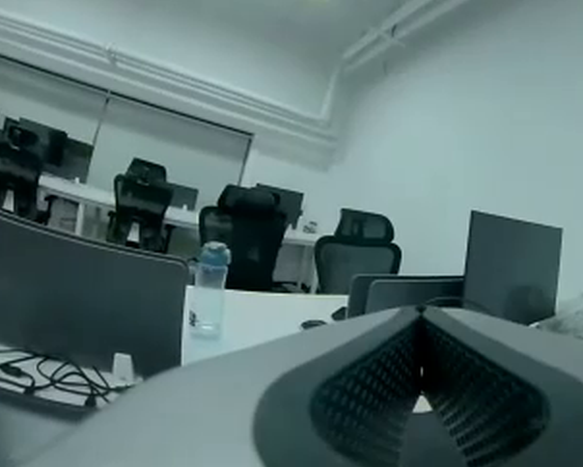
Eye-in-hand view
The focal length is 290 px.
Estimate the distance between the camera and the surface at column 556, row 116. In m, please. 0.95 m, roughly.
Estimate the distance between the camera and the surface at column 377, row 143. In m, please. 2.64 m, roughly.
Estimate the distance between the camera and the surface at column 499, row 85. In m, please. 1.32 m, roughly.
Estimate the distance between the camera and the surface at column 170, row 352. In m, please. 0.61 m, roughly.
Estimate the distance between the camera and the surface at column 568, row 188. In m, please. 0.92 m, roughly.
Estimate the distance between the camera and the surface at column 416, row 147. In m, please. 2.08 m, roughly.
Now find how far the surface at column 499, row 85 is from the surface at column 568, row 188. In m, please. About 0.85 m apart.
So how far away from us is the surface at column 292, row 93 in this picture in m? Looks like 3.20 m.
